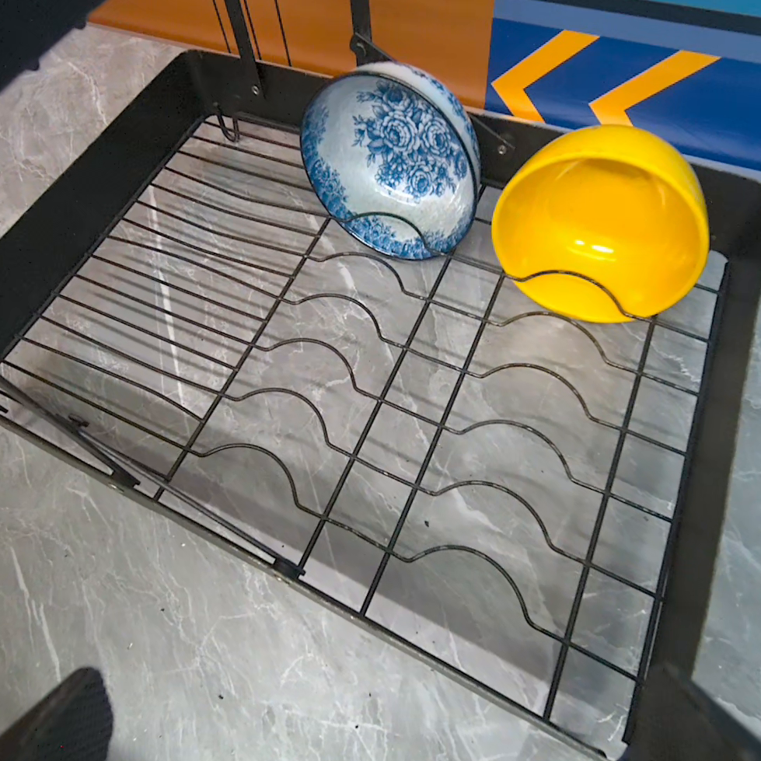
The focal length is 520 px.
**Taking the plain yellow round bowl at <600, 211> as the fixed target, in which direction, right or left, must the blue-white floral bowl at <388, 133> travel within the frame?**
right

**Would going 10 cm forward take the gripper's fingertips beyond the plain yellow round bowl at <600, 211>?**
No

